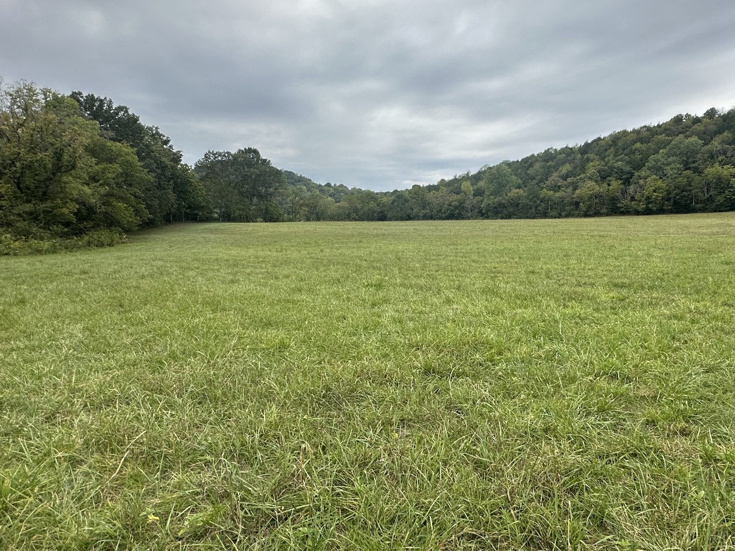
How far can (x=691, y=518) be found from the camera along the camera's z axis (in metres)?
2.00

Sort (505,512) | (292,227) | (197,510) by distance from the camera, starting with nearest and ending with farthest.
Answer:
1. (505,512)
2. (197,510)
3. (292,227)

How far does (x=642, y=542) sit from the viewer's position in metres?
1.92

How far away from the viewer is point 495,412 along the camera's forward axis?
341 centimetres

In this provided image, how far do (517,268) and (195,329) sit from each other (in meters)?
8.99

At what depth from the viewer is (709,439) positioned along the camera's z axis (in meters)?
2.62

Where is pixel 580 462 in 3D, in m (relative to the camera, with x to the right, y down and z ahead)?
(1.58, 1.38, 2.61)

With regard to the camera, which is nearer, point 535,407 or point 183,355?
point 535,407

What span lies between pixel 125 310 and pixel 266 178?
74.7 m

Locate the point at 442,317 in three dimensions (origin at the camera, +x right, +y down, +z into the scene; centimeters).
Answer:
(139, 72, 658)

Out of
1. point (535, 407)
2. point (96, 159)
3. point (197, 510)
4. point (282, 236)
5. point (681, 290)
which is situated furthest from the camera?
point (96, 159)

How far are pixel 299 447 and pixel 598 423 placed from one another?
2505 millimetres

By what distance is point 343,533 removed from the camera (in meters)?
2.36

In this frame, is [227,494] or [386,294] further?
[386,294]

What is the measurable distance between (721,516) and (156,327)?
724 centimetres

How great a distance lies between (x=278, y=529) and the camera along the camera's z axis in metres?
2.46

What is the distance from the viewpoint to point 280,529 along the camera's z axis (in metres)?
2.47

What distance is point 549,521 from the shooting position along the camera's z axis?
7.16 ft

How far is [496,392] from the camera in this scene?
3.81 m

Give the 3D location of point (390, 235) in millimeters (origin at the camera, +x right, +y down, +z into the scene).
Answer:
(2497, -3162, 32116)

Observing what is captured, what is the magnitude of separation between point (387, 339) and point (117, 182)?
4327cm

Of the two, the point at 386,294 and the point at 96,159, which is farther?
the point at 96,159

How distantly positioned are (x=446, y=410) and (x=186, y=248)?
25.2 m
